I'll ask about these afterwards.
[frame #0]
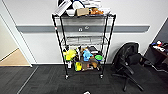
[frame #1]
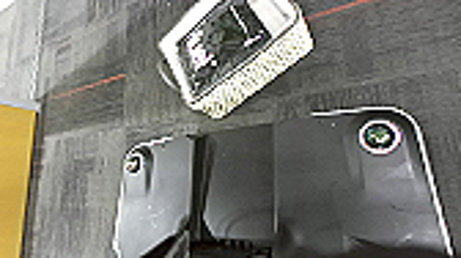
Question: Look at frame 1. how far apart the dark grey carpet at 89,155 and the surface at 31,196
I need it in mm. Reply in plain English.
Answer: As the crow flies, the dark grey carpet at 89,155 to the surface at 31,196 is 536 mm.

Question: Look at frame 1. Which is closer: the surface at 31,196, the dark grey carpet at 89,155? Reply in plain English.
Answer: Between the dark grey carpet at 89,155 and the surface at 31,196, the nearer to the camera turns out to be the dark grey carpet at 89,155.

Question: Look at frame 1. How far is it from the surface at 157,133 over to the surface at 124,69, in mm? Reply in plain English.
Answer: In the real scene, the surface at 157,133 and the surface at 124,69 are separated by 389 mm, point to point.

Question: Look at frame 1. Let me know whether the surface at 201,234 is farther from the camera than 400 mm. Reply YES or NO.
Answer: YES

